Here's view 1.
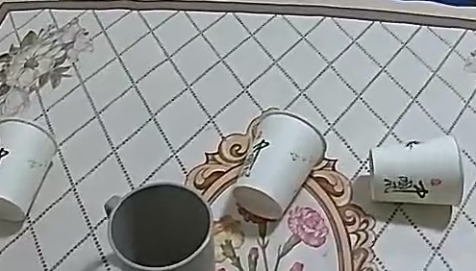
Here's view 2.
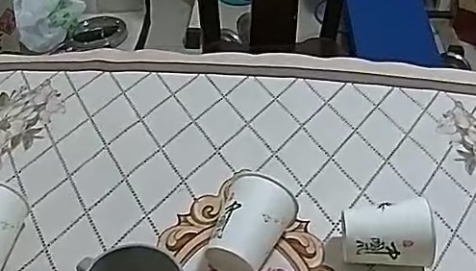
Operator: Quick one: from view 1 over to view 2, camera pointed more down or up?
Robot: up
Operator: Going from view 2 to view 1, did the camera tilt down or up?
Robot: down
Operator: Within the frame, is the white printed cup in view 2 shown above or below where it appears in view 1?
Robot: below
